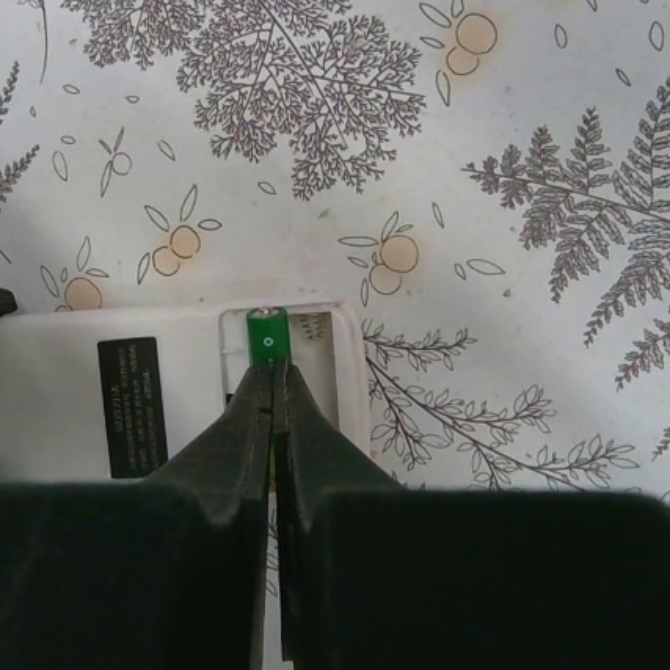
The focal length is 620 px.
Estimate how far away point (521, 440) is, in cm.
15.4
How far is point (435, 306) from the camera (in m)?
0.160
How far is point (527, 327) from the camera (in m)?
0.154
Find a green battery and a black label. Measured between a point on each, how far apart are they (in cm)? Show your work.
Green battery: at (269, 320), depth ≈ 16.1 cm
Black label: at (129, 363), depth ≈ 16.8 cm
Difference in the image plane ≈ 4.0 cm
Depth difference = 16.8 − 16.1 = 0.7 cm
Straight-line distance = √(difference in the image plane² + depth difference²) = √(4.0² + 0.7²) = 4.1 cm
